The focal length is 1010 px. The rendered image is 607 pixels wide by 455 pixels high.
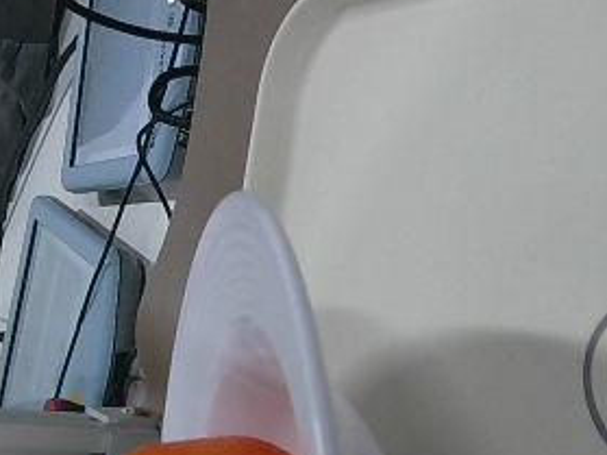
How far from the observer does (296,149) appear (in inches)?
13.78

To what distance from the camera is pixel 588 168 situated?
23.4 centimetres

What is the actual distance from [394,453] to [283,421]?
0.204 feet

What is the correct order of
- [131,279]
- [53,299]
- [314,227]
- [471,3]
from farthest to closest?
[53,299], [131,279], [314,227], [471,3]

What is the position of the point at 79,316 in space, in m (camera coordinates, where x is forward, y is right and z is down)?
(0.736, -0.165, 0.066)

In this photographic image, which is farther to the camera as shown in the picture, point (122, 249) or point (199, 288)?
point (122, 249)

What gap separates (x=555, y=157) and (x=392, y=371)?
0.08m

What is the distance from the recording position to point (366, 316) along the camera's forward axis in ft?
0.99

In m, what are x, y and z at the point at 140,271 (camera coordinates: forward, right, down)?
(0.719, -0.117, 0.031)

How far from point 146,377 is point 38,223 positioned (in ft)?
1.56

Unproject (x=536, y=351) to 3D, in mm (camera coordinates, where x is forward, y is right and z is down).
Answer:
(240, 55, 29)

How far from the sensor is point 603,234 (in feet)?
0.75

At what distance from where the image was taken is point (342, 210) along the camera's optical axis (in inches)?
12.60

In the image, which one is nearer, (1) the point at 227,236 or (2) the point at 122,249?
(1) the point at 227,236

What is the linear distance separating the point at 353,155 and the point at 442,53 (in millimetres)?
48

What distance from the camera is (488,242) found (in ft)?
0.85

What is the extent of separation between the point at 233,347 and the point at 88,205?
625mm

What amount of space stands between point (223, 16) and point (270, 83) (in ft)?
0.27

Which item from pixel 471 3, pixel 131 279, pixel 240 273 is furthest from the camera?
pixel 131 279

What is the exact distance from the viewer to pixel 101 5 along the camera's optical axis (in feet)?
2.68

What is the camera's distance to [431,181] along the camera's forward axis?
0.928ft

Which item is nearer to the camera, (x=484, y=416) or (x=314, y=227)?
(x=484, y=416)

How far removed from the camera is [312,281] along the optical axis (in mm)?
331
